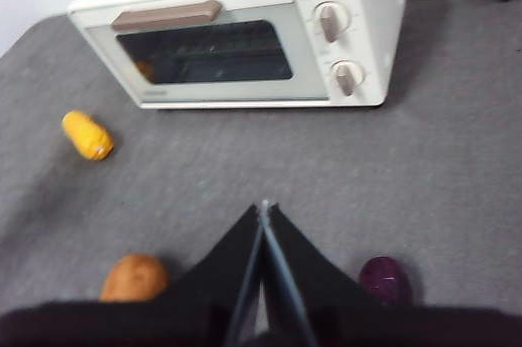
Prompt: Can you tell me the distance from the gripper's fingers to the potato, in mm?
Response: 346 mm

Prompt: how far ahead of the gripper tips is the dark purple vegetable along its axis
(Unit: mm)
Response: 184 mm

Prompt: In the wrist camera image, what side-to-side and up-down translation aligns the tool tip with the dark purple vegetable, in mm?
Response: right 96 mm and down 175 mm

